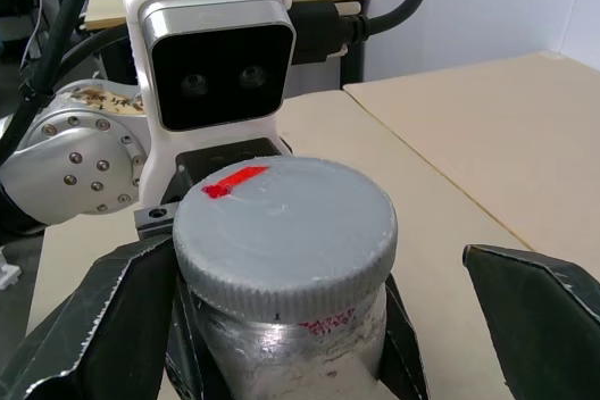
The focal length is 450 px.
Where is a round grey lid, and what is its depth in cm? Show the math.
Location: (288, 240)
Edges: (174, 240), (397, 240)
Apparent size = 397 - 174 = 223 px
Actual size: about 4.3 cm
Distance = focal length * actual size / apparent size = 450 * 4.3 / 223 = 8.7 cm
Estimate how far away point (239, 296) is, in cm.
7.7
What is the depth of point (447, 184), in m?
0.440
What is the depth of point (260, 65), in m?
0.133
